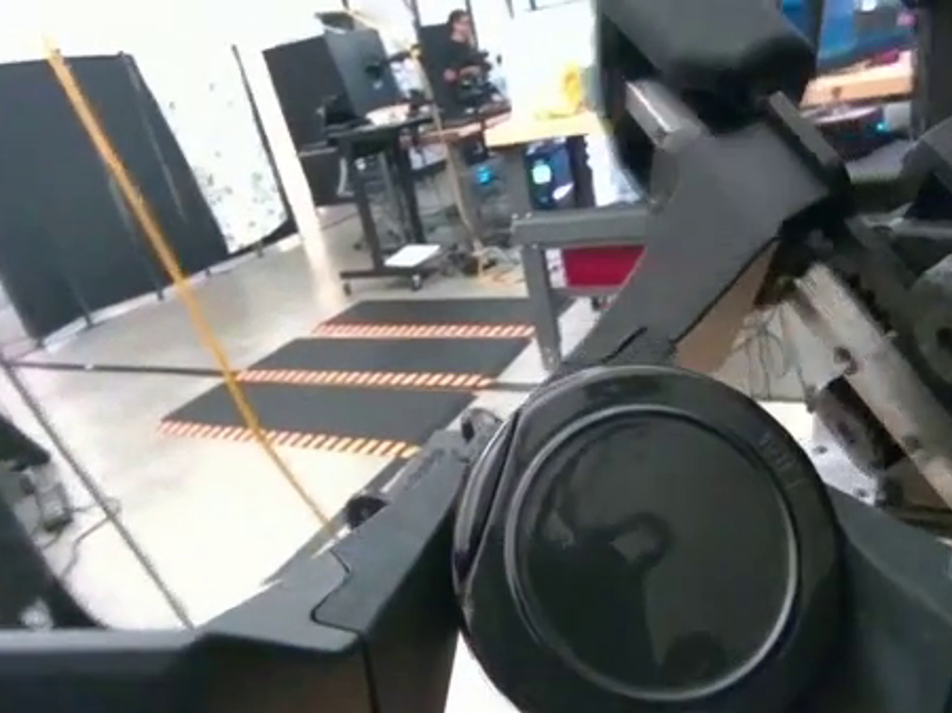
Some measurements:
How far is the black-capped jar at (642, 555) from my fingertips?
Estimated at 3.3 centimeters.
